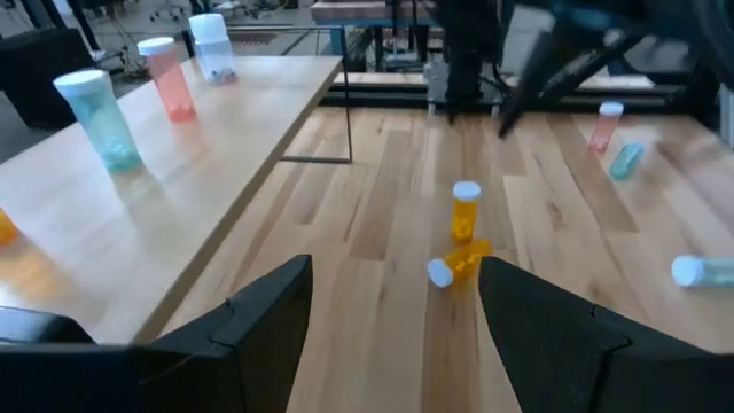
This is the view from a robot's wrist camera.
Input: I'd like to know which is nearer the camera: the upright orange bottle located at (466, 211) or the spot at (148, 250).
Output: the spot at (148, 250)
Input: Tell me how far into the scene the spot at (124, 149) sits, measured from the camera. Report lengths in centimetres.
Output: 25.3 cm
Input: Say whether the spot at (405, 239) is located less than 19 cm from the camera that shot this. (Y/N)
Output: N
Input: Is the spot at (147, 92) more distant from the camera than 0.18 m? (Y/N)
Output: Y
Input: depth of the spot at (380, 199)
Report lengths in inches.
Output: 18.3 in
